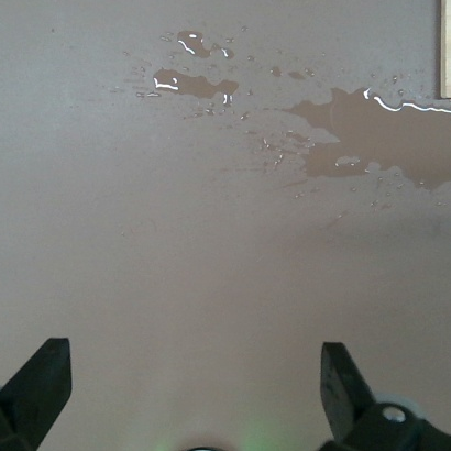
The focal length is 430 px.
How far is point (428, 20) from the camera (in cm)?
59.0
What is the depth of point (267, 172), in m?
0.63
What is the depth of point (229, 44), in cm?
60.1
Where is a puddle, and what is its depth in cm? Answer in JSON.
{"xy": [174, 81], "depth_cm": 61.1}
